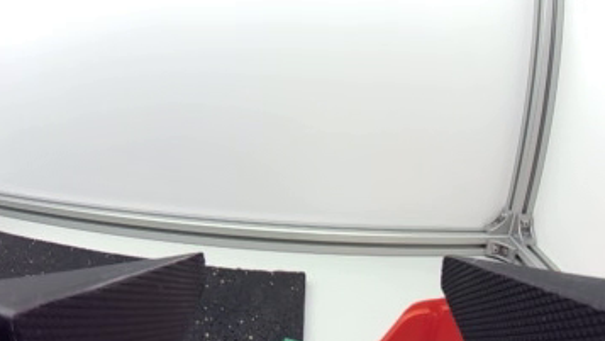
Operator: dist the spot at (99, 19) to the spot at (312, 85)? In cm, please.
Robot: 39.3 cm.
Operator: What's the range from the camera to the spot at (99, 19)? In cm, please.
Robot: 56.6 cm.
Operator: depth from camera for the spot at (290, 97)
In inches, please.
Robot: 23.5 in.
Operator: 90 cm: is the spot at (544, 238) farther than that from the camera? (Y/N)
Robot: N.
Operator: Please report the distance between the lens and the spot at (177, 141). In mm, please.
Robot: 626 mm.
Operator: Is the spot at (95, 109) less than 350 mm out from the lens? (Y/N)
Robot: N.
